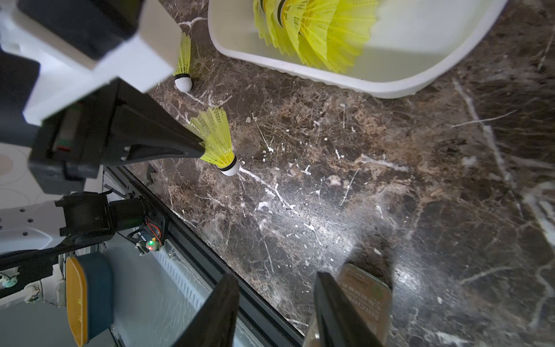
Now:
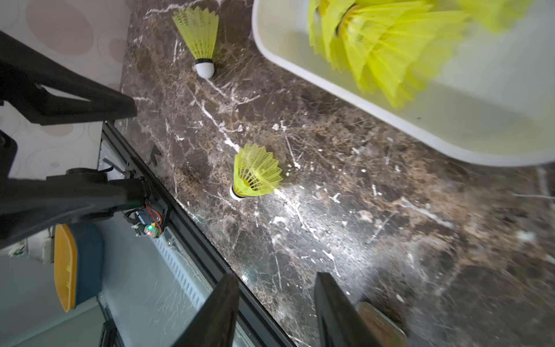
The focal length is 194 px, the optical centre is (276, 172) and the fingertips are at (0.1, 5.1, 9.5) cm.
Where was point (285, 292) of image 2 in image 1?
[277, 275]
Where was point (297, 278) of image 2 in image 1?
[286, 257]
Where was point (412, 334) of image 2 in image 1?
[394, 285]
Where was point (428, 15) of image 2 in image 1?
out of view
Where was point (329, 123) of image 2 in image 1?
[291, 104]
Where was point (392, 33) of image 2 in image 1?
[315, 8]
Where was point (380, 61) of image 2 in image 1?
[312, 33]
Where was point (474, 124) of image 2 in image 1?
[407, 72]
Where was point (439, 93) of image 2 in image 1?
[374, 55]
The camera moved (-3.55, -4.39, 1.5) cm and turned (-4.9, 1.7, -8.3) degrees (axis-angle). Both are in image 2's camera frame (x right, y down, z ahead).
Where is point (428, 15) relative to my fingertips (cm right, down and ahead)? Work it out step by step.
In image 1: out of view, so can't triangulate
Depth by eye ≈ 12.6 cm
Right of the camera ≈ 9.9 cm
Down from the camera ≈ -9.5 cm
Offset = (right, down, depth) - fingertips = (9.9, -9.5, 12.6) - (0.1, 5.1, 9.5) = (9.8, -14.6, 3.1) cm
Between the fingers? no
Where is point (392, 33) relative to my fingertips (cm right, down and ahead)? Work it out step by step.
In image 1: (315, 8)
Lens distortion: small
With the camera's turn undone = (315, 8) rotated by (4.9, -1.7, 8.3) degrees = (338, -13)
Shift in x = 338 - 392 = -54 px
Pixels from centre = 338 - 276 = 62 px
Depth = (focal length · move right - pixels from centre · move ahead) / shift = (194 · (-3.55) - 62 · 1.5) / (-54) = (-688.7 - 93) / (-54) = -781.7 / (-54) = 14.5 cm
Right of the camera ≈ 8.6 cm
Down from the camera ≈ -9.7 cm
Offset = (right, down, depth) - fingertips = (8.6, -9.7, 14.5) - (0.1, 5.1, 9.5) = (8.5, -14.8, 5.0) cm
Between the fingers? no
